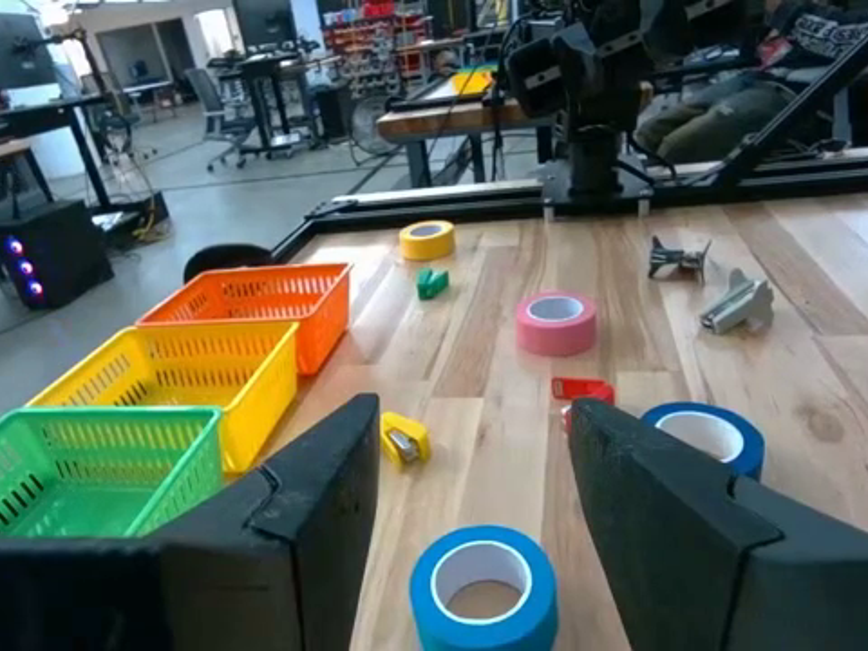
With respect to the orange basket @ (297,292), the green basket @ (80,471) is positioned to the left in the frame.
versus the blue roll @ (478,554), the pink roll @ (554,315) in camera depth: farther
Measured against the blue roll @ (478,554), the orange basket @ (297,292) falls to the left in the image.
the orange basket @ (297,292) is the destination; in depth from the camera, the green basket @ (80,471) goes farther
